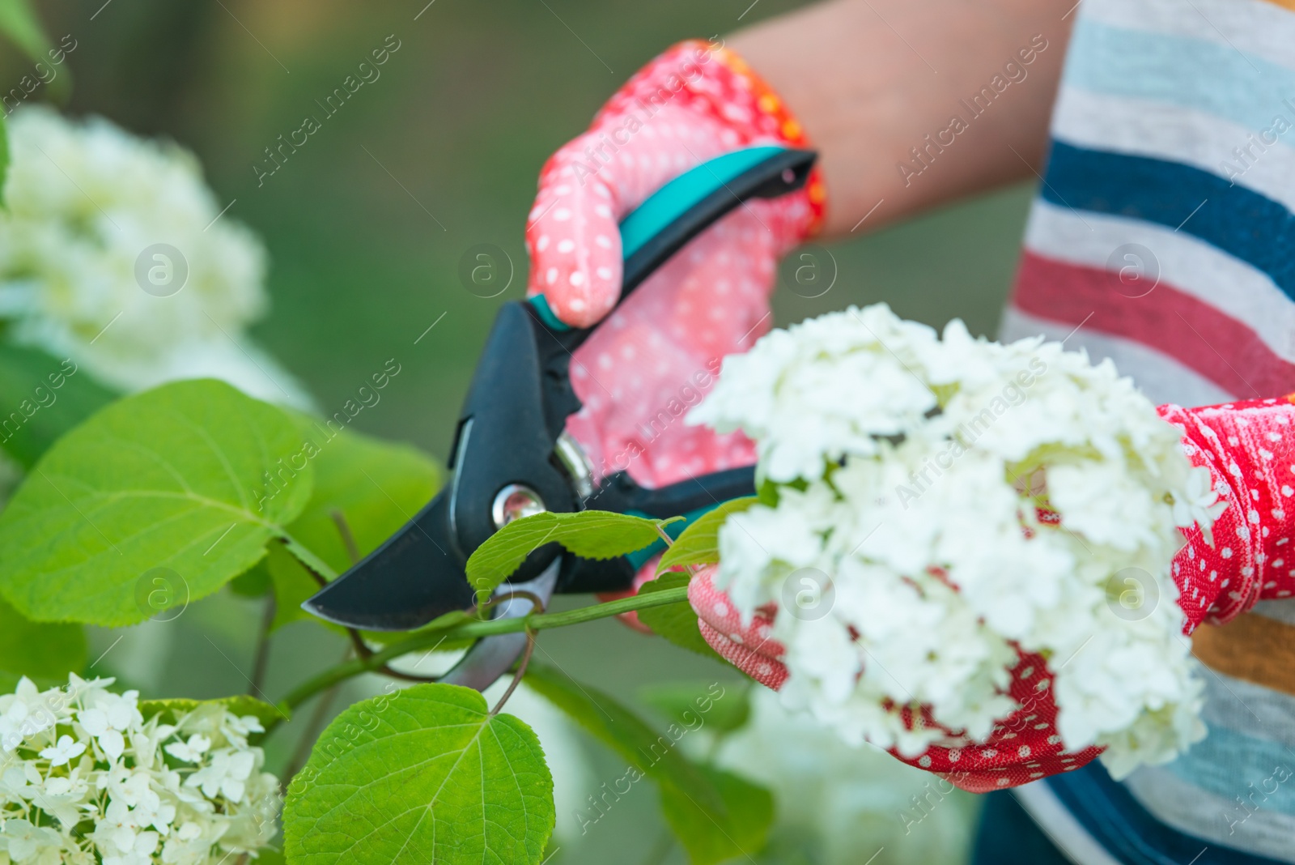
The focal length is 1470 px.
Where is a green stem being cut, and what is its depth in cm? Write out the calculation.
Location: (478, 632)
Edges: (280, 702), (684, 585)
Apparent size = sqrt((684 - 280)^2 + (702 - 585)^2) = 421 px
True size: about 11.0 cm
Distance = focal length * true size / apparent size = 1470 * 11.0 / 421 = 38.4 cm
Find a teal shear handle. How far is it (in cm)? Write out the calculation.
Location: (697, 210)
Edges: (537, 311), (811, 151)
Apparent size = sqrt((811 - 537)^2 + (311 - 151)^2) = 317 px
True size: about 10.2 cm
Distance = focal length * true size / apparent size = 1470 * 10.2 / 317 = 47.3 cm
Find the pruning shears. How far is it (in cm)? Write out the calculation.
Location: (539, 445)
Edges: (411, 628), (757, 147)
Apparent size = sqrt((757 - 411)^2 + (628 - 147)^2) = 593 px
True size: about 17.2 cm
Distance = focal length * true size / apparent size = 1470 * 17.2 / 593 = 42.6 cm
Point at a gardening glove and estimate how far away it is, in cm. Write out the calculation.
Location: (686, 289)
Edges: (625, 620), (692, 45)
Apparent size = sqrt((692 - 625)^2 + (620 - 45)^2) = 579 px
True size: about 20.1 cm
Distance = focal length * true size / apparent size = 1470 * 20.1 / 579 = 51.0 cm
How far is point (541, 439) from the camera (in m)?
0.428
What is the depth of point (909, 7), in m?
0.578
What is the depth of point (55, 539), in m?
0.401
